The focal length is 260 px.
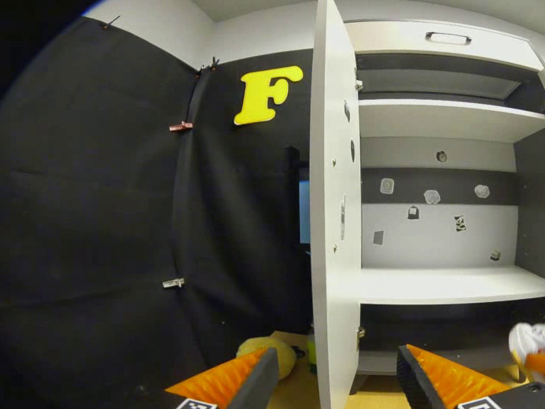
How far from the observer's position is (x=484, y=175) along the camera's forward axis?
0.541m

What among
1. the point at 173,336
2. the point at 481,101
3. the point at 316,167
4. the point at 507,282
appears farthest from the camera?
the point at 173,336

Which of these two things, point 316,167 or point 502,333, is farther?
point 502,333

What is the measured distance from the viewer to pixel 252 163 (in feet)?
3.128

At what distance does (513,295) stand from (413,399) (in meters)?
0.463

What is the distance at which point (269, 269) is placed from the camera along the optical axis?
0.922 meters

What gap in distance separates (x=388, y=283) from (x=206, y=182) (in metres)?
0.794

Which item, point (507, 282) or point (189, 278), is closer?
point (507, 282)

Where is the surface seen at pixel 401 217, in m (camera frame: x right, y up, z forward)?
(0.368, -0.037, 0.652)

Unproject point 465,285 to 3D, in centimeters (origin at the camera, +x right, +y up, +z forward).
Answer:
(41.4, -19.6, 40.3)

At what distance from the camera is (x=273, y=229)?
922mm

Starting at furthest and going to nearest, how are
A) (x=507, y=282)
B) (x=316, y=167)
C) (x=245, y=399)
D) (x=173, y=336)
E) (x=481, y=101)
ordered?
(x=173, y=336), (x=481, y=101), (x=507, y=282), (x=316, y=167), (x=245, y=399)

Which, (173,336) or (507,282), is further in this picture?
(173,336)

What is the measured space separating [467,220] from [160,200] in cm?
105.6

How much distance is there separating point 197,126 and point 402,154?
2.791ft

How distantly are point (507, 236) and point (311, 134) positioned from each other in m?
0.725

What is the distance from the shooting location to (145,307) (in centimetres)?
76.4

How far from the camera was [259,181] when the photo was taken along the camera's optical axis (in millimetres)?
942

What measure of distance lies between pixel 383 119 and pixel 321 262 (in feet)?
1.571

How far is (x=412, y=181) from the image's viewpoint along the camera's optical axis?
0.642m

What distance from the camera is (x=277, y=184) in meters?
0.921

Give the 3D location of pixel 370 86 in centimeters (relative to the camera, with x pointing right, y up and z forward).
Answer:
(26.4, 41.5, 63.9)

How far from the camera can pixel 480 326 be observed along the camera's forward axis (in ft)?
1.421
